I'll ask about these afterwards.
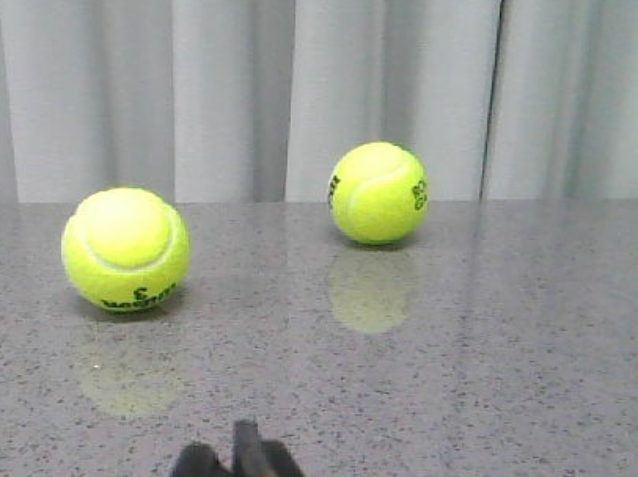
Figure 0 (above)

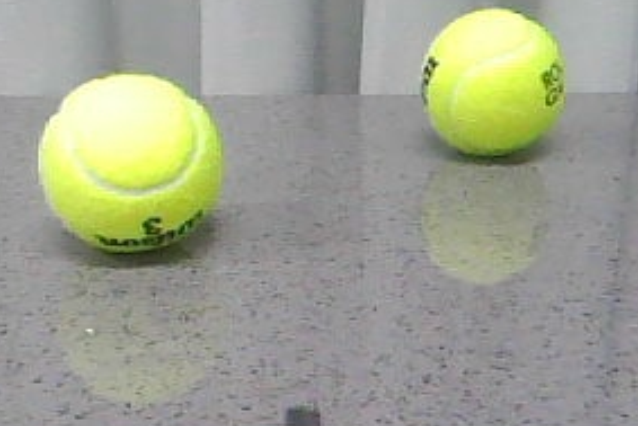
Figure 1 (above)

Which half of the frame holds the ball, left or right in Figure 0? left
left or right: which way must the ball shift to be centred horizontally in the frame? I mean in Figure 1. right
